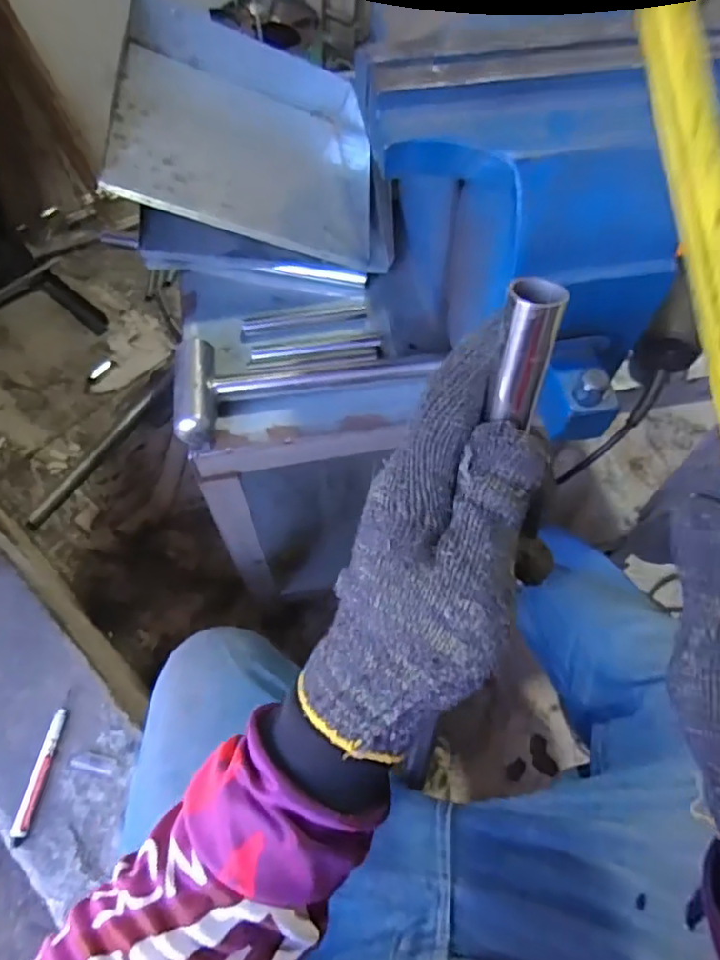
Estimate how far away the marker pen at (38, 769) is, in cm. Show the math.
Opposite edges: (66, 708), (14, 846)
Physical size parallel to the image plane: about 13.5 cm
Size in the image = sqrt((66 - 14)^2 + (846 - 708)^2) = 147 px
Focal length: about 610 px
Depth = focal length * physical size / size in the image = 610 * 13.5 / 147 = 56.0 cm
